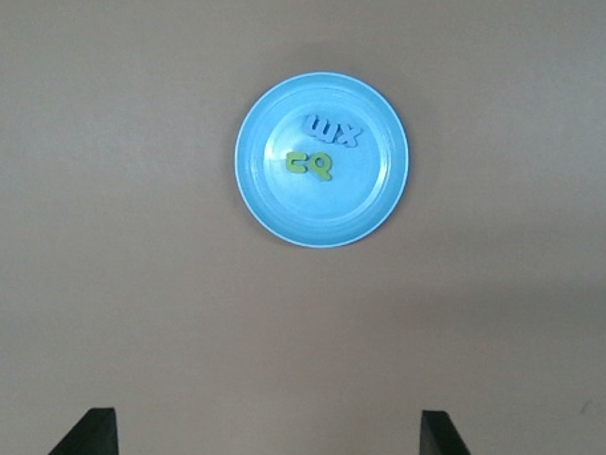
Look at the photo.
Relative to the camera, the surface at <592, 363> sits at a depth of 63.5 centimetres.
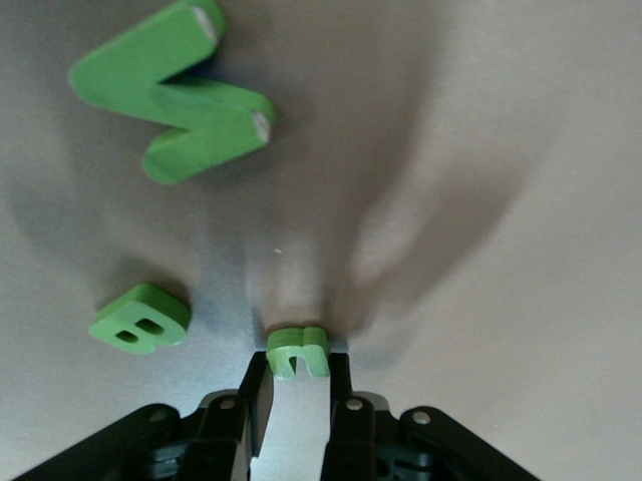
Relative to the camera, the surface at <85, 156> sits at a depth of 9.4 centimetres.
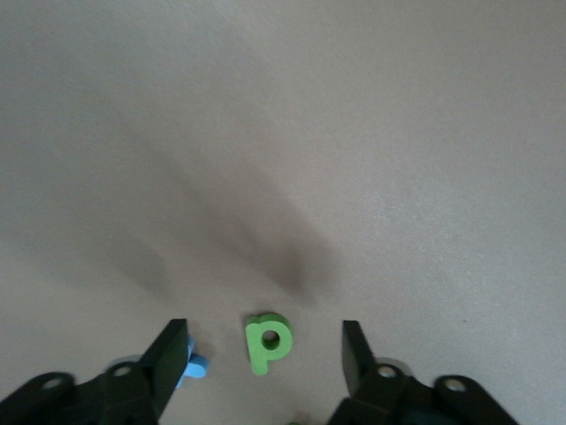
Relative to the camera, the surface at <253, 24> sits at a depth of 15.7 centimetres.
